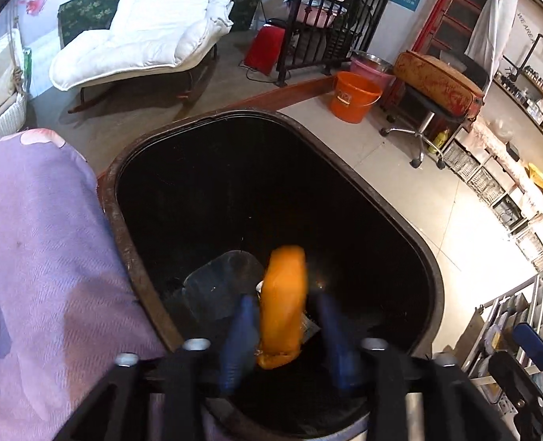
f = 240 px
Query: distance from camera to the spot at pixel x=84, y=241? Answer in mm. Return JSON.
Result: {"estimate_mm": 119}
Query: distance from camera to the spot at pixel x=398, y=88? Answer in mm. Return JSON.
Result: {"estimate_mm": 1409}
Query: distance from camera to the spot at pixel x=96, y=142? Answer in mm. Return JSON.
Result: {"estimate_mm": 795}
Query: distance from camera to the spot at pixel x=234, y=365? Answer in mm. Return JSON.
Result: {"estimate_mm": 73}
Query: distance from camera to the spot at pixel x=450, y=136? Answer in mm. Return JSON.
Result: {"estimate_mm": 1249}
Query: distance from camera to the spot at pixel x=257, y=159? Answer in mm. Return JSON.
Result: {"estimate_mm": 292}
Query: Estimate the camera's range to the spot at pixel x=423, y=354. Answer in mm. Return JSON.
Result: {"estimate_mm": 130}
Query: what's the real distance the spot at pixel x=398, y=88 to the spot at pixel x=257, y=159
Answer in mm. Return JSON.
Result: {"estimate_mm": 1717}
